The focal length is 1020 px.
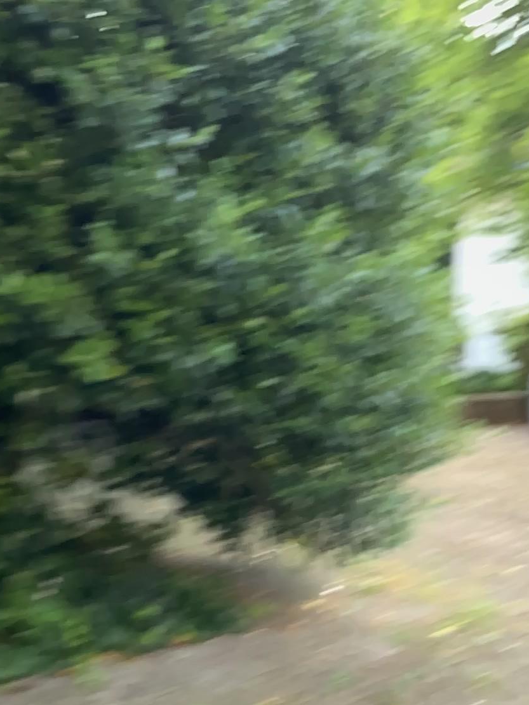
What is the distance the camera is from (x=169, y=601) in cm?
460

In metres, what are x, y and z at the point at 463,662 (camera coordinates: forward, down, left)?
(4.21, 1.27, -0.82)

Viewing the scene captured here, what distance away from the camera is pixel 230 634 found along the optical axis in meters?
4.43

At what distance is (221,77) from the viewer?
12.2 ft

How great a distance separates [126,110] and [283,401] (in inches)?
52.8

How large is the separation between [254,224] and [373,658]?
1.83 metres

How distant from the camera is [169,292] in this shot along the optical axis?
3.61m

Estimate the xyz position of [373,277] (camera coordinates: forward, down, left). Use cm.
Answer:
(400, -30, -43)

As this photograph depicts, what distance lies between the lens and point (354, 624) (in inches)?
184

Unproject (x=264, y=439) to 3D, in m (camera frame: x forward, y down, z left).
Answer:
(4.00, 0.34, 0.00)

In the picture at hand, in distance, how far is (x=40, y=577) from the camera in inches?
176

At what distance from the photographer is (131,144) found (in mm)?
3348

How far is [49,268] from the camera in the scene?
3.46 meters

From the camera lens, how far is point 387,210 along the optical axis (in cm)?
427
